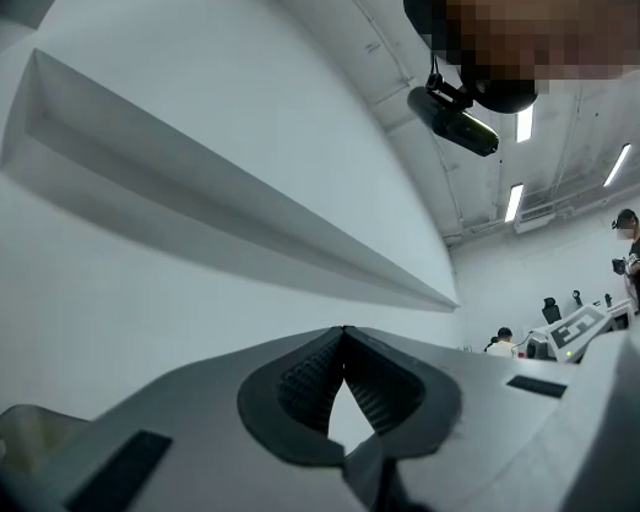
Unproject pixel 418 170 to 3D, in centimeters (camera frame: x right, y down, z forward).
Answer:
(123.5, -106.8, 198.1)

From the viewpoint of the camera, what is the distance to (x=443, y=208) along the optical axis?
103.92 inches

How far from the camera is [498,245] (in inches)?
122.03

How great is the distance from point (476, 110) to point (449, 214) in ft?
6.535

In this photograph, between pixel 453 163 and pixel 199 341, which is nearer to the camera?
pixel 199 341

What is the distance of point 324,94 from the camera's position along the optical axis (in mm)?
682

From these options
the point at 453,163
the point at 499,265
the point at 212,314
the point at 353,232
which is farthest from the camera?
the point at 499,265

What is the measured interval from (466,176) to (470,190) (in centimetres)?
36.4

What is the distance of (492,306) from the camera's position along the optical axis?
2979 millimetres

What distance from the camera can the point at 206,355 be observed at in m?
0.325

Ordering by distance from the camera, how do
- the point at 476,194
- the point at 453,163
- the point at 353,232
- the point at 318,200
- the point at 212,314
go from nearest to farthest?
the point at 212,314 → the point at 318,200 → the point at 353,232 → the point at 453,163 → the point at 476,194

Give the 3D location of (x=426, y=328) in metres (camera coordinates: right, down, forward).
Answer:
(0.922, 0.667, 1.442)

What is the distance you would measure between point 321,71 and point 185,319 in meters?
1.273

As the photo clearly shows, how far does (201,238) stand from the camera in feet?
1.213

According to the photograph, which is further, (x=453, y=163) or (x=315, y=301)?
(x=453, y=163)

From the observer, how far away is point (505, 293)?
9.321ft

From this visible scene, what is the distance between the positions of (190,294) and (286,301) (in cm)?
24.0

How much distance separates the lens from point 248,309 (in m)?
0.419

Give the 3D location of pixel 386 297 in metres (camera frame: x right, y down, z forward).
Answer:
(0.367, 0.233, 0.979)

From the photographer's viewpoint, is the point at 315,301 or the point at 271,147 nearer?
the point at 271,147

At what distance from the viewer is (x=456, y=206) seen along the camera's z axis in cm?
251.8

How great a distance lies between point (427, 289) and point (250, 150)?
1.472 metres

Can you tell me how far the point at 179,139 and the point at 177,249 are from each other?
0.207 meters
